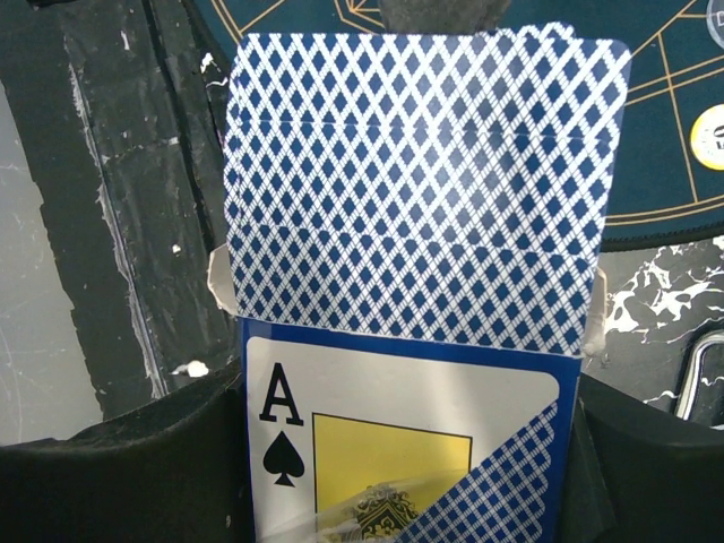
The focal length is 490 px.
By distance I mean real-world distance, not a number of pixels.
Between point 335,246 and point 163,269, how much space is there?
0.322m

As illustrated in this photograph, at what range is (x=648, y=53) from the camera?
291 mm

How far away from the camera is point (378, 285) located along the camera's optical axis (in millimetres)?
86

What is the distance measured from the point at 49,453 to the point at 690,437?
0.248 feet

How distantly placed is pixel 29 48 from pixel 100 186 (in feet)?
0.361

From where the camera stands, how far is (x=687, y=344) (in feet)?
1.010

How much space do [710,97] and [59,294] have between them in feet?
1.559

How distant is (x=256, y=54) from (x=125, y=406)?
37.3 cm

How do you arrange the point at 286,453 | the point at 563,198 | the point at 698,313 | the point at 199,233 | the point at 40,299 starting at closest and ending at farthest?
the point at 563,198 < the point at 286,453 < the point at 698,313 < the point at 199,233 < the point at 40,299

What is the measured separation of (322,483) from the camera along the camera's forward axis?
0.318ft

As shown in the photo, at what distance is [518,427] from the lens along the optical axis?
0.270ft

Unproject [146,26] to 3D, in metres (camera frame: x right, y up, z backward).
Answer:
(-0.152, 0.174, -0.362)

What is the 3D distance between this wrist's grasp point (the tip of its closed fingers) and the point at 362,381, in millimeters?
60

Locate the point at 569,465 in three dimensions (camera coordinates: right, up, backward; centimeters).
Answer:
(3.6, -3.4, -8.2)

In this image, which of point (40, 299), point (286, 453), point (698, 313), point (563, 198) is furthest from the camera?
point (40, 299)

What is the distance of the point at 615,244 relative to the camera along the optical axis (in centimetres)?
30.6

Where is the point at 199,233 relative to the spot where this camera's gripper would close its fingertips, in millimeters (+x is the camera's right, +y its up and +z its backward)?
(-129, 48, -221)

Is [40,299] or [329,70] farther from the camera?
[40,299]

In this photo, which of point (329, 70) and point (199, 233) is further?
point (199, 233)

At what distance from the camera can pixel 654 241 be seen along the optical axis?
0.301m

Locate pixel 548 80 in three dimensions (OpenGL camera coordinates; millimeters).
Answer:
(28, 28, -70)

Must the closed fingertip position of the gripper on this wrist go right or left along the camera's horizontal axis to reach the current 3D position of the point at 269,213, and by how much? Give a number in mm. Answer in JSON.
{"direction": "left", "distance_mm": 28}

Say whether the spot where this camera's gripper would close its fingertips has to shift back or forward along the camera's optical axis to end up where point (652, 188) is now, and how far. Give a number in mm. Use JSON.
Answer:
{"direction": "forward", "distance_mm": 149}

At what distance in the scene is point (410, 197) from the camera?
0.266 feet

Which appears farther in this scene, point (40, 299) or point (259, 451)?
point (40, 299)

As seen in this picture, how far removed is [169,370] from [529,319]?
1.168 feet

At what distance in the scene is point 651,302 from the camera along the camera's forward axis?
31.0 centimetres
